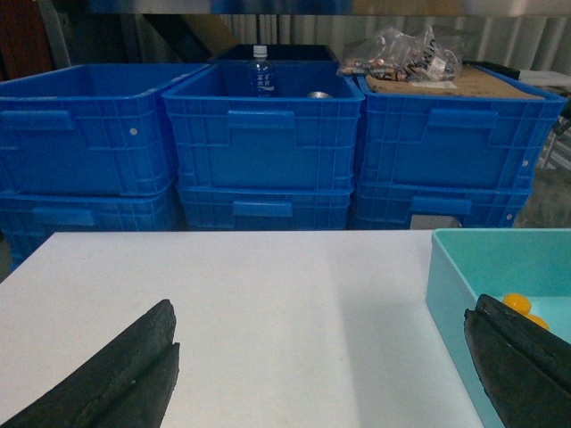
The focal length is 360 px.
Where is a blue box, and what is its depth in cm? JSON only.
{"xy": [286, 142], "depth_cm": 58.3}
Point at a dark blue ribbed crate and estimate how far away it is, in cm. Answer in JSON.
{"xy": [211, 209], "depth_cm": 65.3}
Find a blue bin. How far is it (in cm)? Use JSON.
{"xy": [419, 140], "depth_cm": 61.3}
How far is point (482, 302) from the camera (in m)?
0.10
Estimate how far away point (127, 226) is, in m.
0.61
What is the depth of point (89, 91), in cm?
83.8
